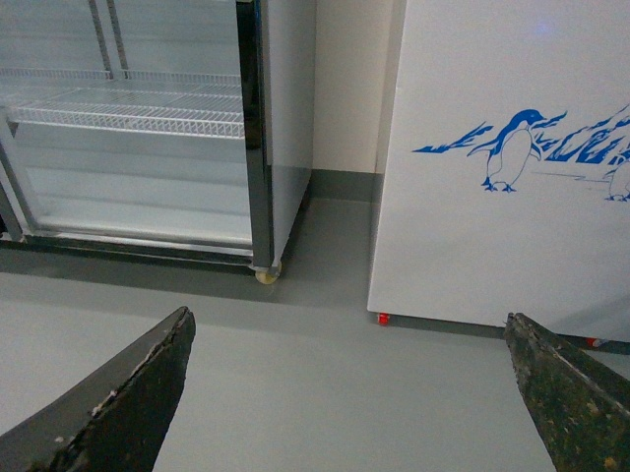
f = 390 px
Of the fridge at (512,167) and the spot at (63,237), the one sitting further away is the spot at (63,237).
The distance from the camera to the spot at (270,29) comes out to 56.5 cm.
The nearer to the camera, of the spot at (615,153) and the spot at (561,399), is the spot at (561,399).
